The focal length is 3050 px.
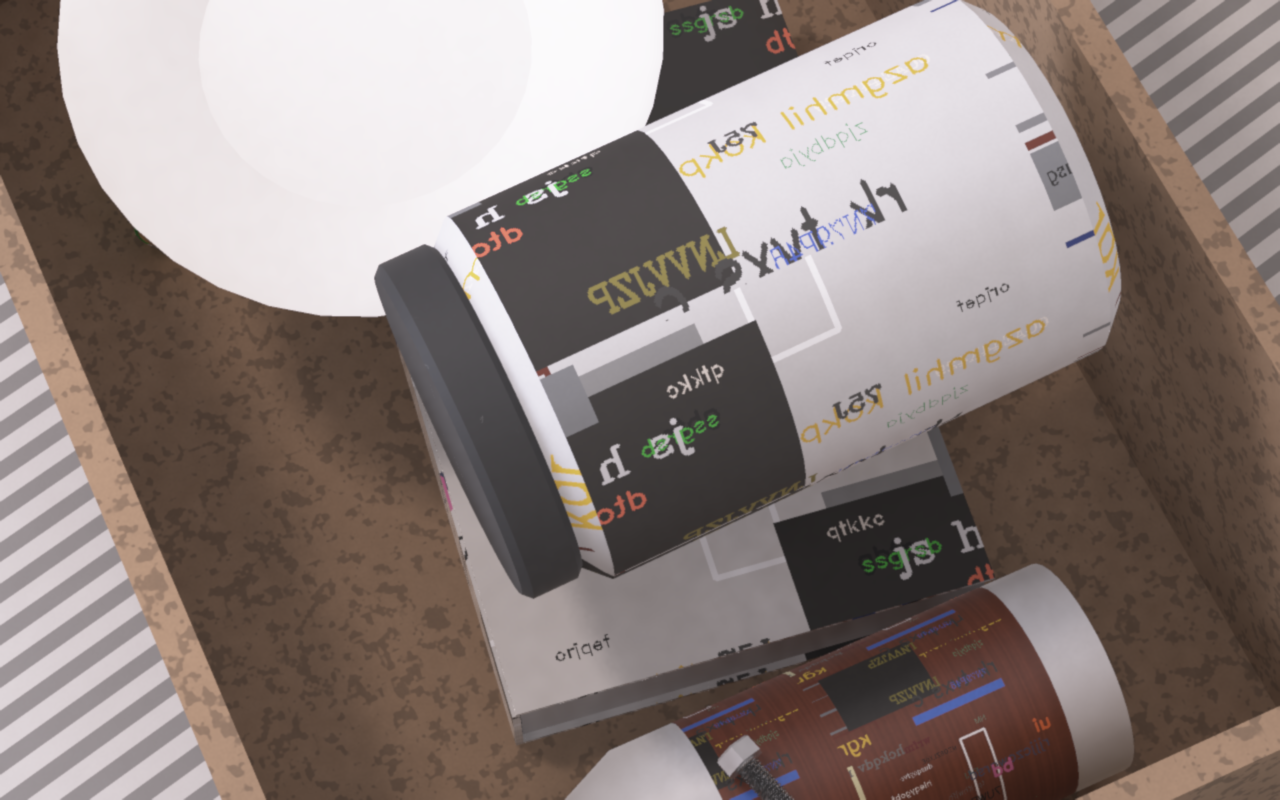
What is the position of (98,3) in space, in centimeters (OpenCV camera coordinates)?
(-13.4, -9.8, 75.4)

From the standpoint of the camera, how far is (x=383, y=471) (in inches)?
31.59

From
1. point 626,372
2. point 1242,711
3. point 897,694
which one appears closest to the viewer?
point 626,372

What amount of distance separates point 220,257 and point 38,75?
0.148 meters

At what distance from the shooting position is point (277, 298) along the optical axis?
73.1 centimetres

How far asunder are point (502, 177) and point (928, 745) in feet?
0.568

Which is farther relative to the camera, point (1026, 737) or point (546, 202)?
point (1026, 737)

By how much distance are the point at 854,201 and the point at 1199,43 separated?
24.5 cm

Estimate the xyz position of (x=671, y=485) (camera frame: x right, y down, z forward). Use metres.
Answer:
(0.007, 0.018, 0.654)

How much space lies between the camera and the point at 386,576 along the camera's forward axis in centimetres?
79.0

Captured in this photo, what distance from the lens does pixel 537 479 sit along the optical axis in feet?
2.121

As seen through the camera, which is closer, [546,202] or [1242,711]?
[546,202]

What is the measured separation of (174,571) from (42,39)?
16.9 centimetres

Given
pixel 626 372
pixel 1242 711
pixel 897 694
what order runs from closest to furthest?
pixel 626 372 → pixel 897 694 → pixel 1242 711

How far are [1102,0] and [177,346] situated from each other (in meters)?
0.278

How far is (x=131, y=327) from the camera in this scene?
2.694 feet

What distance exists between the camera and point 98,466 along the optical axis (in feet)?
2.216

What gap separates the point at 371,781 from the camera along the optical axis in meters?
0.766

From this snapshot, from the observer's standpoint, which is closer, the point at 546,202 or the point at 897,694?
the point at 546,202

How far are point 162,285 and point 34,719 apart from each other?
0.411 ft

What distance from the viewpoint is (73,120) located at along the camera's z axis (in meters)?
0.743

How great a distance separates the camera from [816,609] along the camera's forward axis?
76.1 centimetres

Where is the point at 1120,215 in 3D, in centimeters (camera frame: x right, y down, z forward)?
(11.6, -4.5, 73.8)
